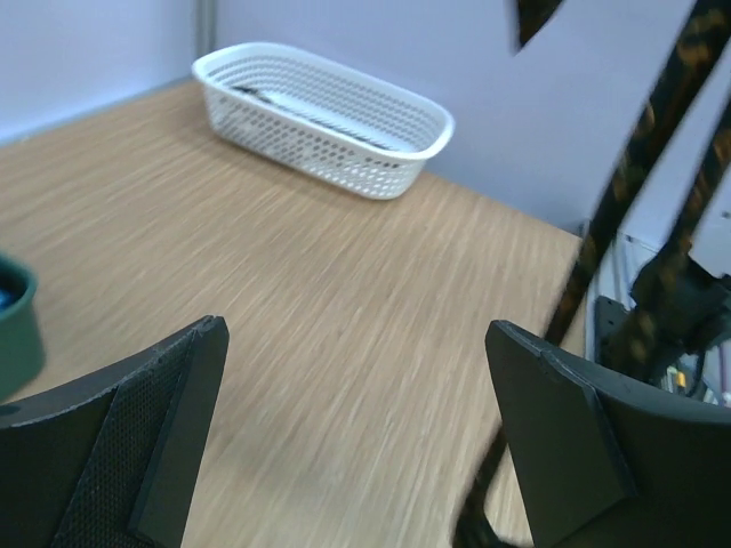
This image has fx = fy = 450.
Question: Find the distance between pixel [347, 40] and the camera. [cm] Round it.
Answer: 73 centimeters

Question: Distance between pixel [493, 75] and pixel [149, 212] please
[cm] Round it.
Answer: 53 centimeters

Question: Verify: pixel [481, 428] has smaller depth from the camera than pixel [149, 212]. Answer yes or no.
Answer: yes

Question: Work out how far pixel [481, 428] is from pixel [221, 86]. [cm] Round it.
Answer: 51 centimeters

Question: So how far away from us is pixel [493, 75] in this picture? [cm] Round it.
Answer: 68 centimeters

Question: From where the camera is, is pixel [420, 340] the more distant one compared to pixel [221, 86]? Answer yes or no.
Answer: no

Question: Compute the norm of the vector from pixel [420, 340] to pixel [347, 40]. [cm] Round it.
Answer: 53 centimeters

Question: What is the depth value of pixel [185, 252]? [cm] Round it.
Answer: 46 centimeters

